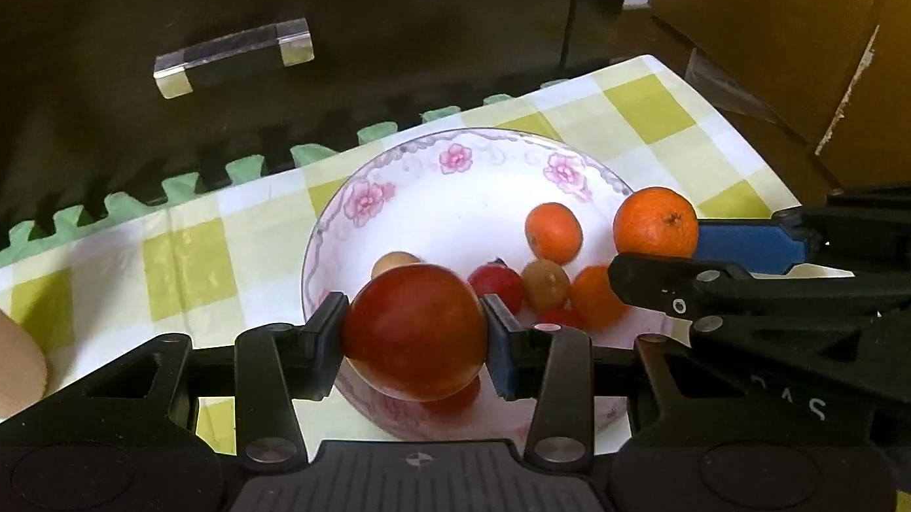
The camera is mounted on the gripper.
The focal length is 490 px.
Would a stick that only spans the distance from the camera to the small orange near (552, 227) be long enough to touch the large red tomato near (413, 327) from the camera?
Yes.
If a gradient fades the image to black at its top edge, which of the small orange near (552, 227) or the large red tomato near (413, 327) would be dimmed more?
The small orange.
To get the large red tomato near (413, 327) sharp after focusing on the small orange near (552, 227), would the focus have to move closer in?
Yes.
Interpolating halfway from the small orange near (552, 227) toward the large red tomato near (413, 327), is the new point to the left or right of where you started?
Left.
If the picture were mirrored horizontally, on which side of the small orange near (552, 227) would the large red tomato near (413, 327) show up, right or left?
Right.
